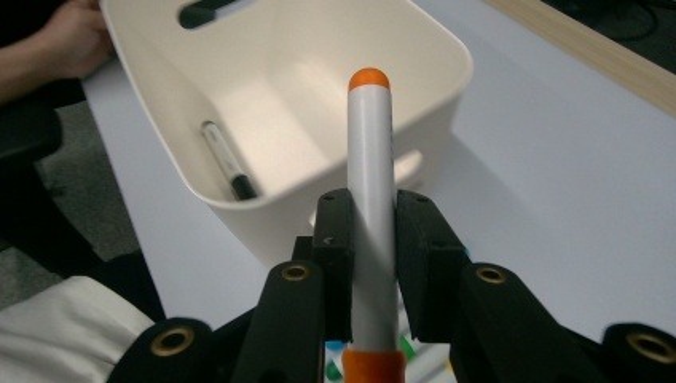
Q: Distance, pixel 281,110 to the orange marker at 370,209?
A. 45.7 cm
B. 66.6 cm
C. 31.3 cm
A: C. 31.3 cm
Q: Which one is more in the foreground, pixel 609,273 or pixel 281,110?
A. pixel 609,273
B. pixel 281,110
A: A. pixel 609,273
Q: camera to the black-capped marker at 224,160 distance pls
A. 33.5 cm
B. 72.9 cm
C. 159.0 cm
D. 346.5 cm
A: A. 33.5 cm
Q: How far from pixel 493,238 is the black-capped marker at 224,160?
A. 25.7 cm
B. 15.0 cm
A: A. 25.7 cm
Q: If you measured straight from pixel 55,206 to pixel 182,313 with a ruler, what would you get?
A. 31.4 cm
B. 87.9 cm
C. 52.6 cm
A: A. 31.4 cm
